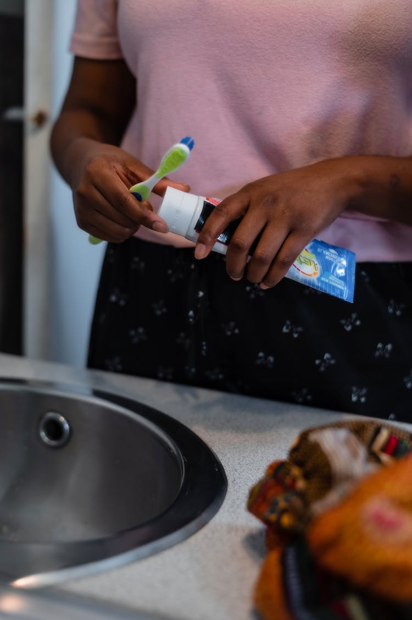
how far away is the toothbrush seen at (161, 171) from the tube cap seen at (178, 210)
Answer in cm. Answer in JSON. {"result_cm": 3.2}
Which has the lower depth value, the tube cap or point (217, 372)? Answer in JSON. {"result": "tube cap"}
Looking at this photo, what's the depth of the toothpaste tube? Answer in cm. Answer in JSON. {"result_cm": 80.5}
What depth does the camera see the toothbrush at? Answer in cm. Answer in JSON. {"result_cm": 77.4}
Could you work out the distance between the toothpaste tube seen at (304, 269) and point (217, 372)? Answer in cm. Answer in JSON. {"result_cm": 19.9}
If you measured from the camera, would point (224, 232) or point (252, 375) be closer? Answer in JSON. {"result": "point (224, 232)"}
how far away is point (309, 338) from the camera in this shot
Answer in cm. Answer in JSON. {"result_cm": 91.1}
